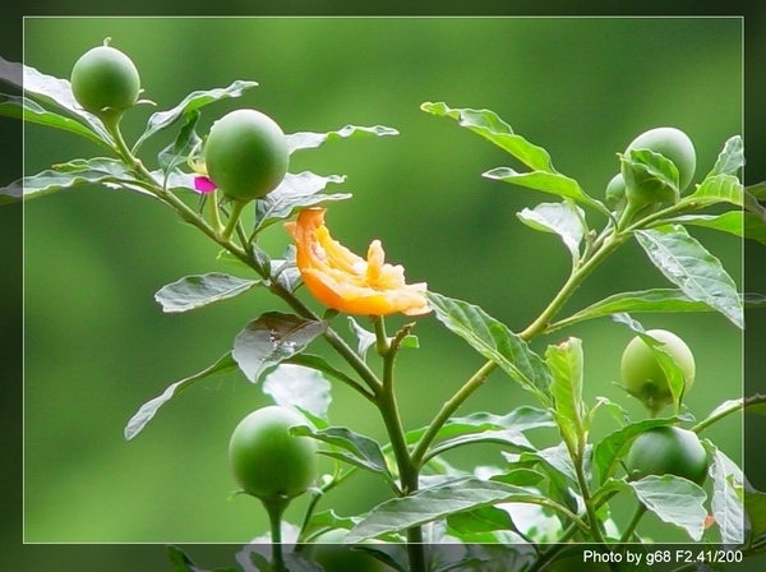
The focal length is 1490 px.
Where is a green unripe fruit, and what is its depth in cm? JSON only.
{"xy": [272, 455], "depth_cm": 26.3}
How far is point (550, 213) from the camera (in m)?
0.29
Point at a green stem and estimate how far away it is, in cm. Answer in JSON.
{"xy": [240, 257], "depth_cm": 25.5}
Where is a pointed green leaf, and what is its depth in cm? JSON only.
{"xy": [439, 506], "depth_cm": 24.5}
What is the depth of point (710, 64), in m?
0.39
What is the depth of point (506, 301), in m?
0.37
